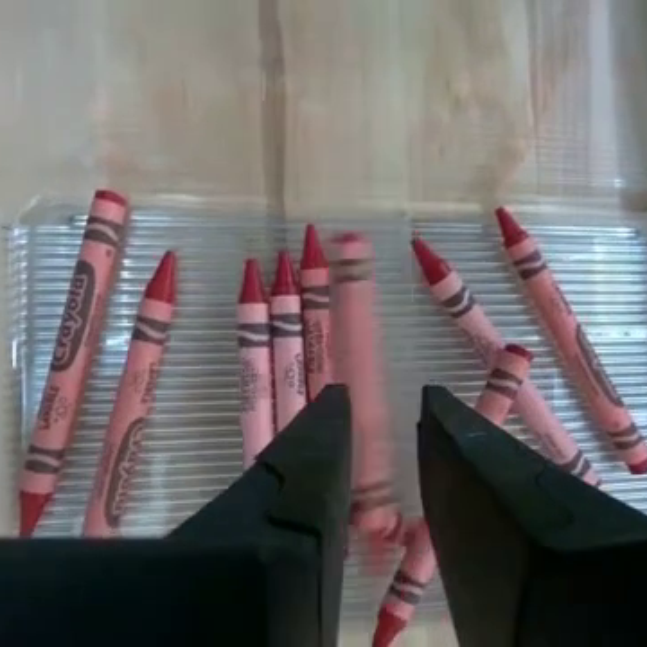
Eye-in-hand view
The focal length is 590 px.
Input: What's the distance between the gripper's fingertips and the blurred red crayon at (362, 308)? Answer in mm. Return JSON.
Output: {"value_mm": 66}
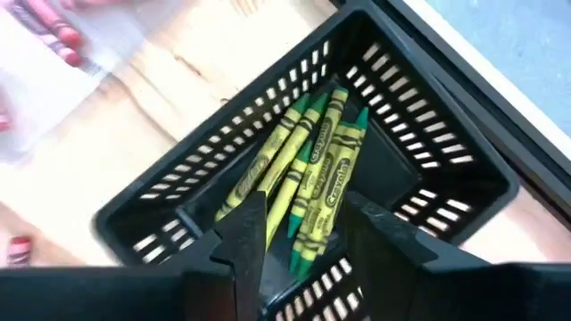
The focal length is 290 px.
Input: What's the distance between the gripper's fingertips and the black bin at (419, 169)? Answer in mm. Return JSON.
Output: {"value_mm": 95}
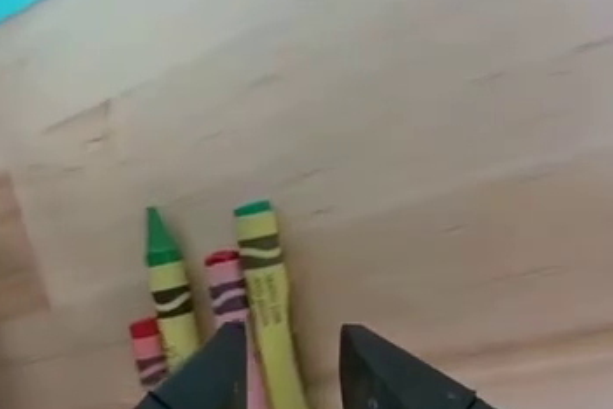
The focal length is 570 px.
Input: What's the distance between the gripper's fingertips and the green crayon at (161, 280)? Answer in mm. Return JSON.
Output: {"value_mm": 38}
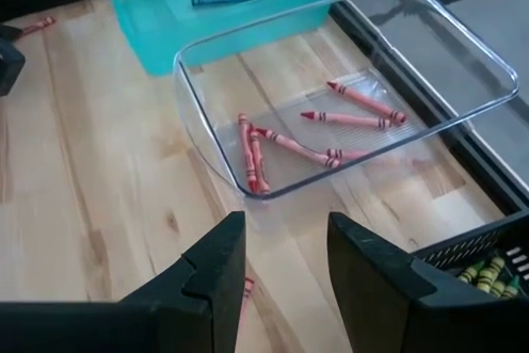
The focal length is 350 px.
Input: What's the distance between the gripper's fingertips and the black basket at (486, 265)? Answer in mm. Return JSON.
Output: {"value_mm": 254}
